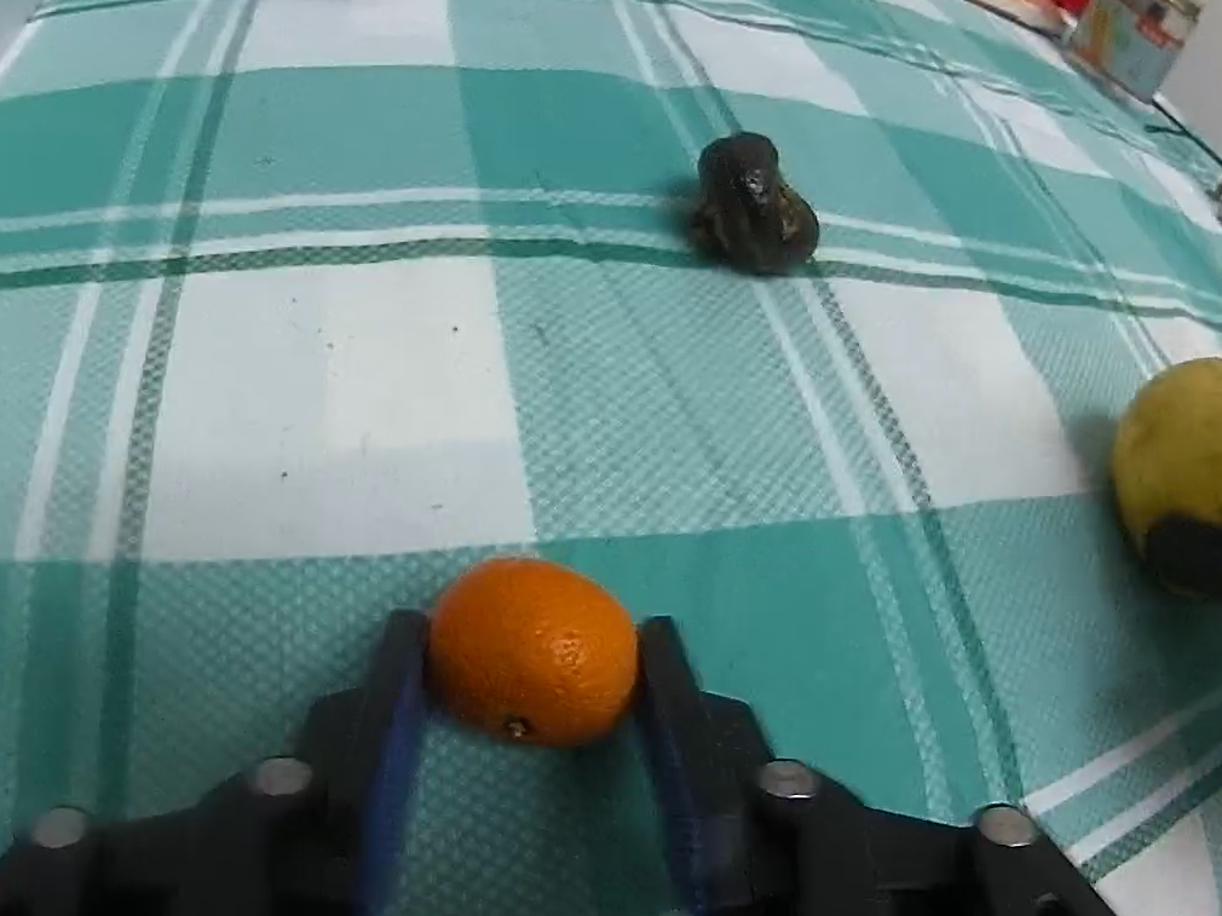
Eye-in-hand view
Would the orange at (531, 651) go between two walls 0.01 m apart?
no

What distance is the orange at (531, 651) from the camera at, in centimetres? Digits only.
10

